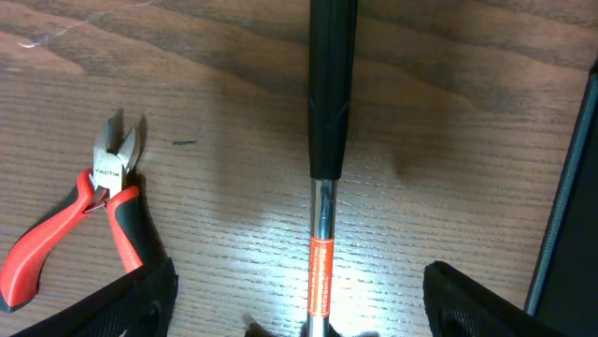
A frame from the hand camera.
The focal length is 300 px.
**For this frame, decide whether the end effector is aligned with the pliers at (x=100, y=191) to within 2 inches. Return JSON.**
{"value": false}

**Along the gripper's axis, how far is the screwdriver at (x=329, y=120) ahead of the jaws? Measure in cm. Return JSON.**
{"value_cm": 3.8}

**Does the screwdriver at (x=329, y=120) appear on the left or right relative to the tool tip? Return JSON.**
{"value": "right"}

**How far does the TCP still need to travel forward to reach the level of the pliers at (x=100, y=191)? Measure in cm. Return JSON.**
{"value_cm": 3.9}

